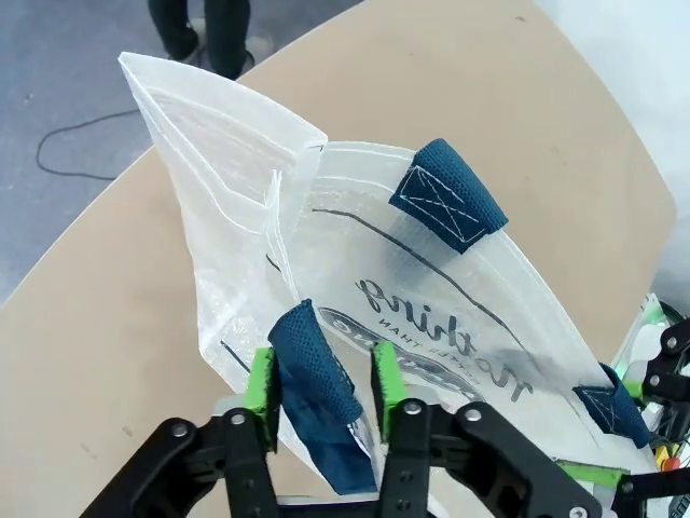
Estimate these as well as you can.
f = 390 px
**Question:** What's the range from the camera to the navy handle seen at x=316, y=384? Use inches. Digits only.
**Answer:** 5.4

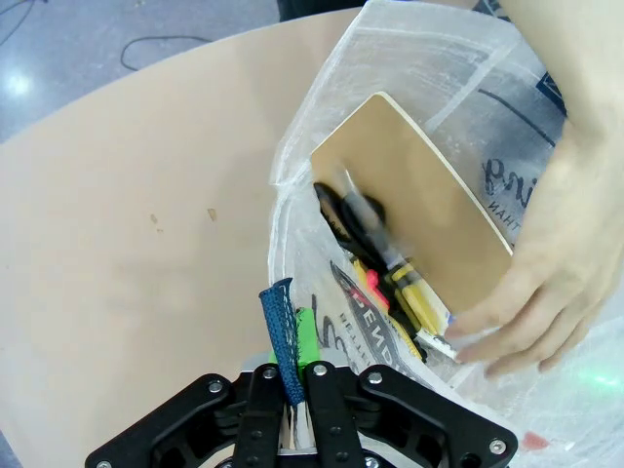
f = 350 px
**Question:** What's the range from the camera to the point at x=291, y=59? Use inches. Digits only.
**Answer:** 14.3

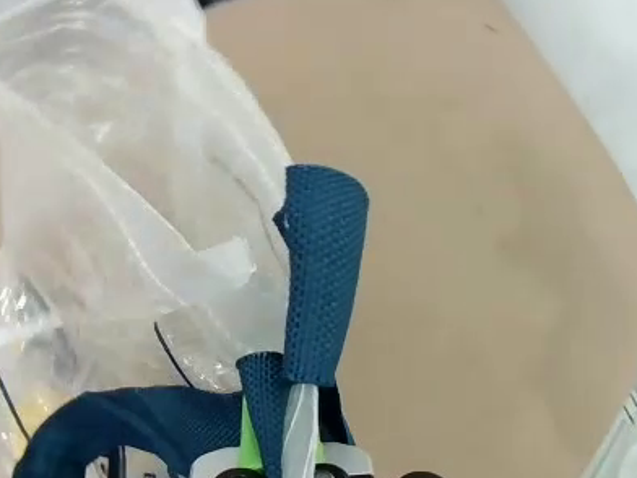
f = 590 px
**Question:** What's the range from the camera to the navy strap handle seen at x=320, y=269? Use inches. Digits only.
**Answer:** 5.0

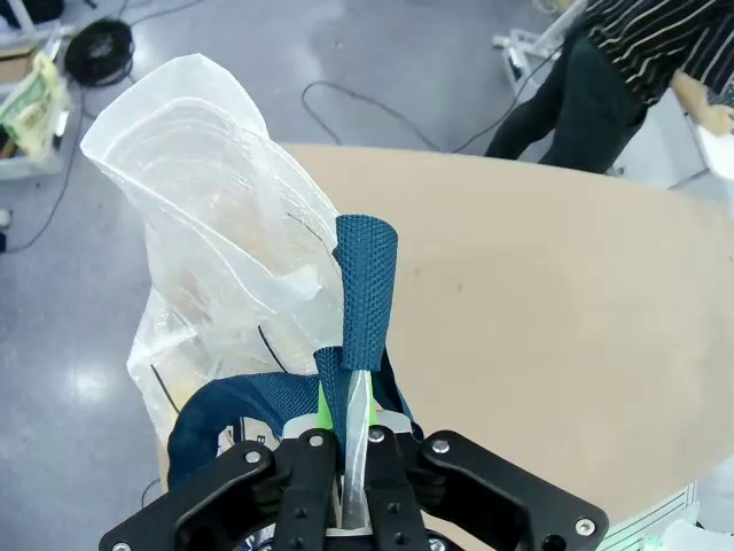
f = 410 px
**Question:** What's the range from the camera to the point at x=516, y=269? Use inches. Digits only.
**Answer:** 21.5

